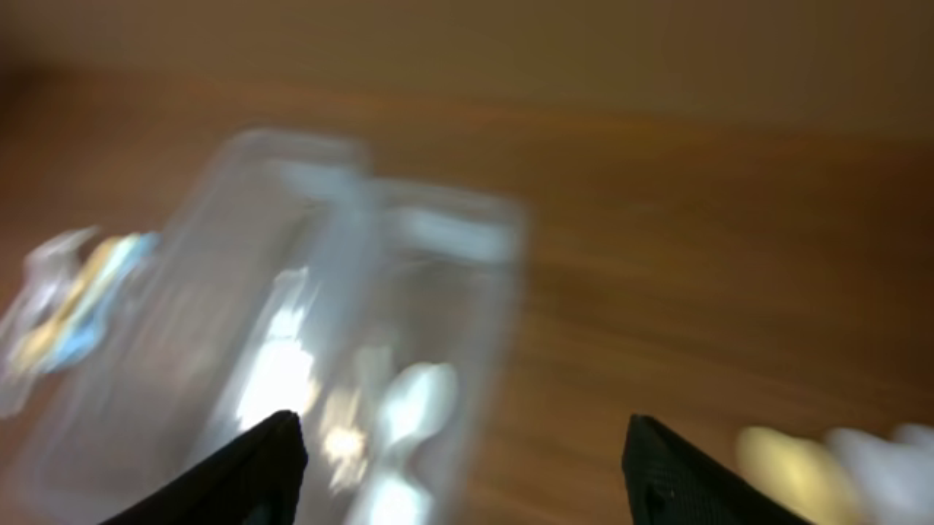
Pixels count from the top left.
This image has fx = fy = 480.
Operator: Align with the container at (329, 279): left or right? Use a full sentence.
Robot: Measured against the claw, the container at (329, 279) lies left.
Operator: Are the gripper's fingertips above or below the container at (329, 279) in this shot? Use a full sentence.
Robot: In the shot, the gripper's fingertips are below the container at (329, 279).
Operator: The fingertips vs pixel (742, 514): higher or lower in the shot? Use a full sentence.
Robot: The fingertips are higher in the shot.
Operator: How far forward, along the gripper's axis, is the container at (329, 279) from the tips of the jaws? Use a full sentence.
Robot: Looking down the gripper's axis, the fingertips are behind the container at (329, 279) by 33.1 centimetres.
